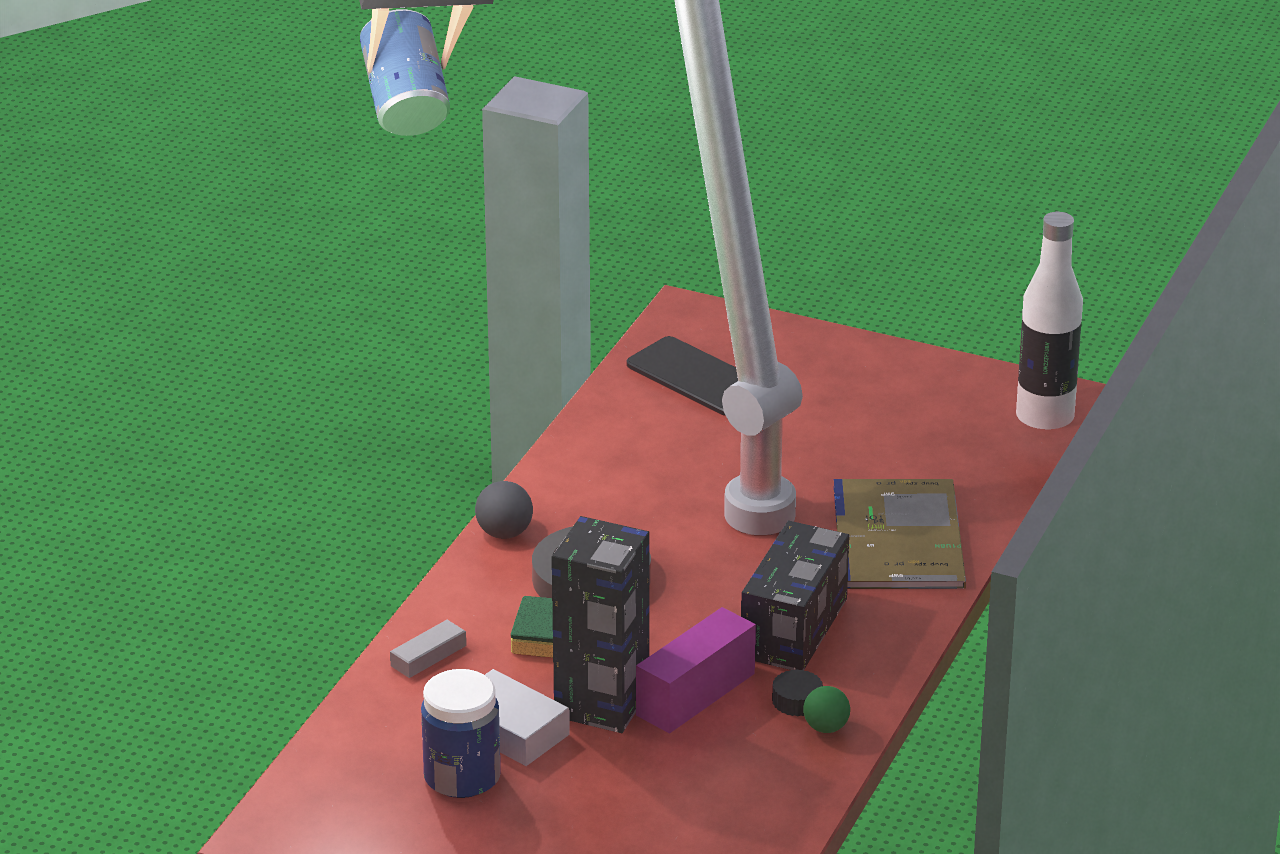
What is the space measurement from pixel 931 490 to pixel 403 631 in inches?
22.03

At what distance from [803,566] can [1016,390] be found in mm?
490

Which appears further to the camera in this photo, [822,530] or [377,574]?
[377,574]

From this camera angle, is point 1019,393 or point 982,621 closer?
point 1019,393

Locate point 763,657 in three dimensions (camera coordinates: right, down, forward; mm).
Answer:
(115, 215, 3566)

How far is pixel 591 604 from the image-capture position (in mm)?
3414

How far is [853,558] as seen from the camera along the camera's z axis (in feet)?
12.125

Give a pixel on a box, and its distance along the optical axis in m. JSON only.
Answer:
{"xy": [600, 621], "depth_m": 3.421}

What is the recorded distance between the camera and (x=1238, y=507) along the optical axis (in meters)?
3.561

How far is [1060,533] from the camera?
2907mm

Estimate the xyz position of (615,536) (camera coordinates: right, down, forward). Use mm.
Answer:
(-22, 98, 3427)

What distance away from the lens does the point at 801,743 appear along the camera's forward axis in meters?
3.470

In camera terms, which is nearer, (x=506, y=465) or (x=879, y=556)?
(x=879, y=556)

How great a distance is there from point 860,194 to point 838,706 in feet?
8.693

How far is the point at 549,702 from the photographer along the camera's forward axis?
11.381 ft

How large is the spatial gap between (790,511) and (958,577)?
18.5 centimetres

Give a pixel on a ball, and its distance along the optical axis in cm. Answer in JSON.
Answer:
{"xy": [826, 709], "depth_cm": 345.6}

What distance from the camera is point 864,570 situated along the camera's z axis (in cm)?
367.9

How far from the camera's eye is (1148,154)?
20.130 ft
